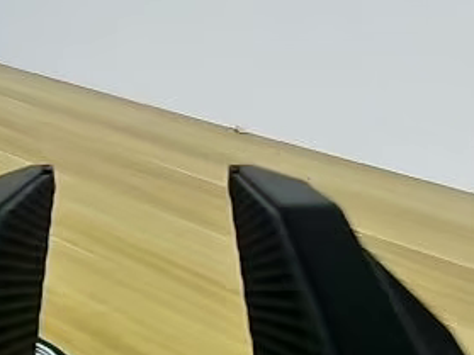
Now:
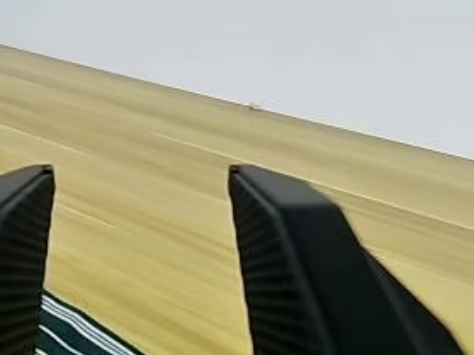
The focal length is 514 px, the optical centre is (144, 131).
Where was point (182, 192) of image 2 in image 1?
[163, 219]
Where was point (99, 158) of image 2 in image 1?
[81, 182]
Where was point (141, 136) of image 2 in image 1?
[125, 159]
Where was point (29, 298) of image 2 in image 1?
on the gripper
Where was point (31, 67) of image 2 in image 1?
[18, 84]
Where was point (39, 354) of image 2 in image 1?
out of view
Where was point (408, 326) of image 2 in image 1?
on the gripper
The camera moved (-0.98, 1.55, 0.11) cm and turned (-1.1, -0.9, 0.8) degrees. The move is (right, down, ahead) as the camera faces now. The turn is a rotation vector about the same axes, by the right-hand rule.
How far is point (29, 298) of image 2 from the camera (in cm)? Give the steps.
Match in image 1: it moves with the camera, so can't triangulate
Depth by eye ~ 8.4 cm
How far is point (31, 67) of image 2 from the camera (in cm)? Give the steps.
Match in image 1: (18, 84)
Lens distortion: small
Without the rotation = (18, 84) rotated by (1.1, 0.9, -0.8) degrees = (26, 76)
Parallax in y = 76 - 67 = 9 px, too small to triangulate
Depth by eye ~ 92.0 cm
